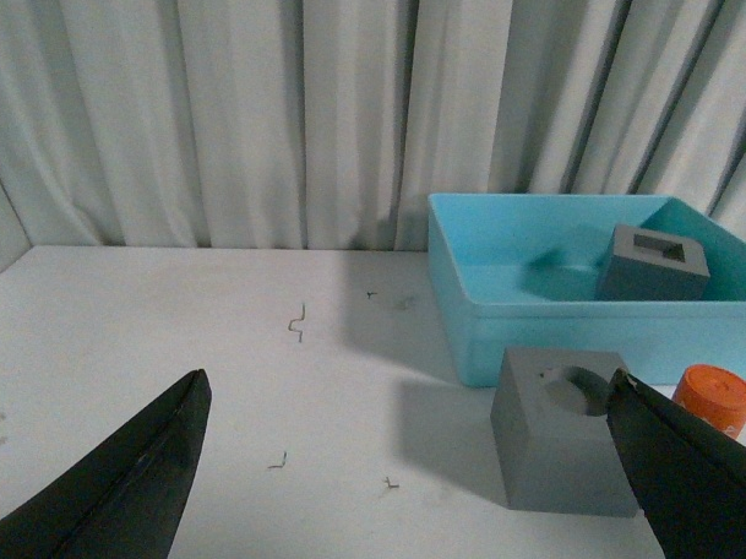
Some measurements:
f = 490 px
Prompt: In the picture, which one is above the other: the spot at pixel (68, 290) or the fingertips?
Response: the spot at pixel (68, 290)

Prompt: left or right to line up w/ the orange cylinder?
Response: right

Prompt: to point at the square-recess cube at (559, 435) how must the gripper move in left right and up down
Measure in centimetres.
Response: 12.3 cm right, then 17.8 cm down

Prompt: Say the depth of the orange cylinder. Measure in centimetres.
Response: 34.7 cm

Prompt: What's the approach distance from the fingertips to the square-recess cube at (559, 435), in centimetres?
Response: 14.0 cm

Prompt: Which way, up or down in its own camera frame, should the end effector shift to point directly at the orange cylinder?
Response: down

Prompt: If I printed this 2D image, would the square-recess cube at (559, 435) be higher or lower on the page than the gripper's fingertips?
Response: lower

